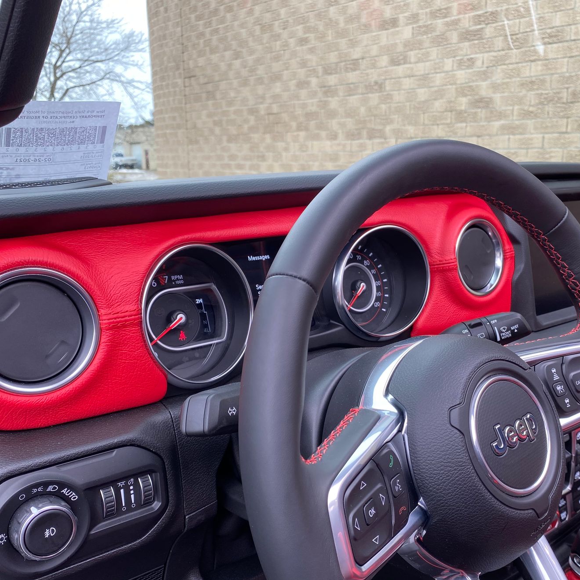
the chrome spoke on steering wheel seen at column 365, row 460 distance from viewpoint	68.2 cm
closest between the chrome trim piece seen at column 358, row 463 and the instrument cluster seen at column 233, row 286	the chrome trim piece
the spot at pixel column 82, row 115 camera distance	90.4 cm
depth to the spot at pixel column 238, row 71	136.2 cm
